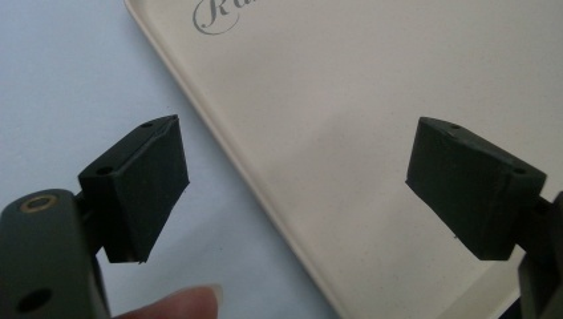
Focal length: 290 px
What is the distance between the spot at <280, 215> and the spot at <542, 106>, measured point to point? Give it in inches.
Around 6.9 inches, point to point.
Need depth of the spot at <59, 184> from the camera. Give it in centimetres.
Around 14.0 centimetres.
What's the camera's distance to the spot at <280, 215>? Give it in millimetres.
The depth is 141 millimetres.
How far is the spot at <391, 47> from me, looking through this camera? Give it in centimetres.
Somewhere near 18.1 centimetres.
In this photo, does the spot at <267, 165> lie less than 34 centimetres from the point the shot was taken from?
yep
